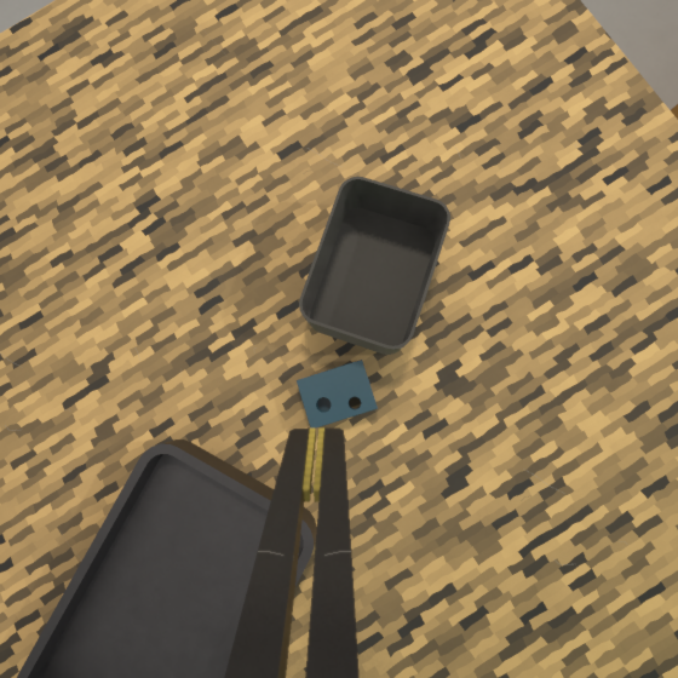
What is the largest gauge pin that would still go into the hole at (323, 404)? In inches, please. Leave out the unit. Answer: 0.6
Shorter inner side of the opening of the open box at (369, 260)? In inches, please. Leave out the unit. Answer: 3.9
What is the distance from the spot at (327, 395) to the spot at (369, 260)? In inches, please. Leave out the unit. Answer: 5.7
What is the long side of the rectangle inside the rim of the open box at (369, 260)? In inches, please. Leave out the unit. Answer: 5.3
